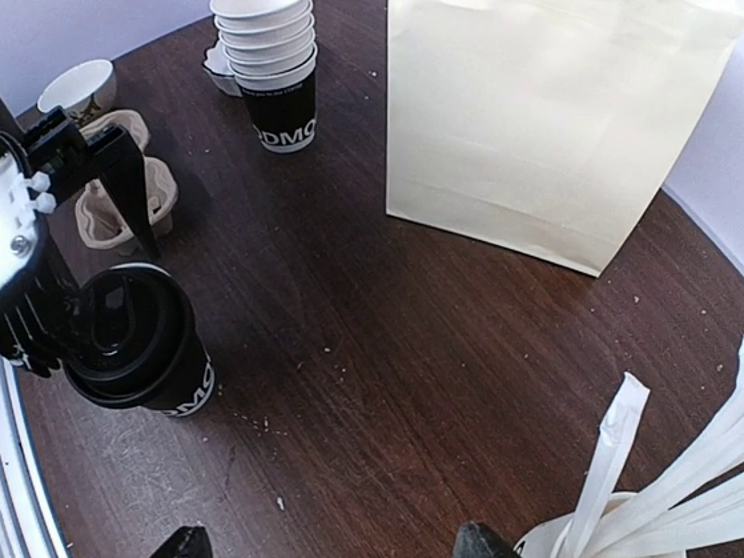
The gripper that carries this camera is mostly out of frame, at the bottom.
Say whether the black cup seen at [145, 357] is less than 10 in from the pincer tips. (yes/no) Yes
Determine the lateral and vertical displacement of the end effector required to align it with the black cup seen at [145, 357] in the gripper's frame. 3.8 in left; 1.0 in down
